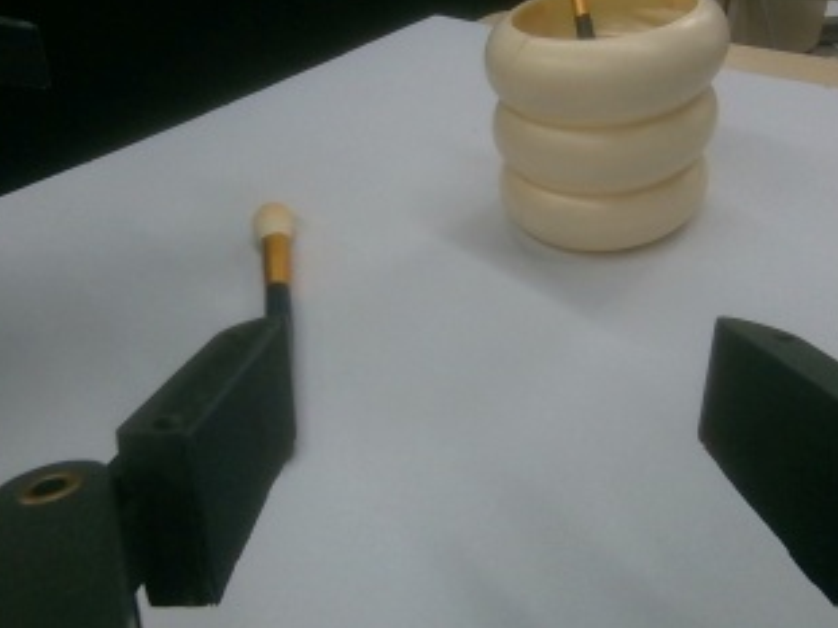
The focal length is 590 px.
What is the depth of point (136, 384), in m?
0.266
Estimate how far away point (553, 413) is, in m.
0.217
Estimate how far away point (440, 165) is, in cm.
37.4
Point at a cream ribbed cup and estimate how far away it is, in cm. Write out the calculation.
Position in the image: (604, 119)
Edge pixels: (494, 118), (715, 118)
Apparent span = 715 − 494 = 221 px
Real span ≈ 9.5 cm
Depth = focal length × real span / apparent span = 590 × 9.5 / 221 = 25.4 cm
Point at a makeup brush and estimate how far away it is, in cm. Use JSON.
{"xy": [580, 20], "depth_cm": 26.9}
